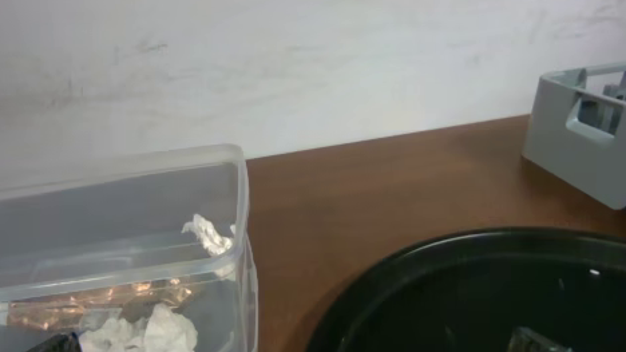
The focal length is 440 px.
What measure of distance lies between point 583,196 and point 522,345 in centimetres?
46.8

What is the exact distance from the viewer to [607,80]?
1.922 ft

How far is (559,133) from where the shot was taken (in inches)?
20.35

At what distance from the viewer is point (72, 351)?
8.7cm

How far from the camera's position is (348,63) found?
614 mm

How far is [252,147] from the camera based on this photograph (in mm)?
629

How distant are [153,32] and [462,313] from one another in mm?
466

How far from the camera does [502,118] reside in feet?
2.345

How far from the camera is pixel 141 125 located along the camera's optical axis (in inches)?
22.67

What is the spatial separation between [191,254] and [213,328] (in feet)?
0.356

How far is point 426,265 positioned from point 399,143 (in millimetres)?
299

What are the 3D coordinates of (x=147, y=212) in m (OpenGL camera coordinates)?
(-0.161, -0.035, -0.416)

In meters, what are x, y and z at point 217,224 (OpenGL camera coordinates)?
(-0.092, -0.047, -0.414)

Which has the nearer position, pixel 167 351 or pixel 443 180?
pixel 167 351

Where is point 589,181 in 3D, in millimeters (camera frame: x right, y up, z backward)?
(301, -6, -481)

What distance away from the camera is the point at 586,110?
19.23 inches

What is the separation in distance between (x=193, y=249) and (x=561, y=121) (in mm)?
436

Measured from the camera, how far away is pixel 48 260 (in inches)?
16.56

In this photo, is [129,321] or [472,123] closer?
[129,321]

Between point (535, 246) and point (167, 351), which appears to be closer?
point (167, 351)

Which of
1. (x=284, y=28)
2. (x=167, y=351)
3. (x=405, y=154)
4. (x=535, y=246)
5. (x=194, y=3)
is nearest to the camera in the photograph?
(x=167, y=351)

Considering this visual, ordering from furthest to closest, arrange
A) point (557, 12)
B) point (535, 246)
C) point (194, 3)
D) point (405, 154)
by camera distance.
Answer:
point (557, 12)
point (405, 154)
point (194, 3)
point (535, 246)

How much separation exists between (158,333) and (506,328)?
0.247 meters
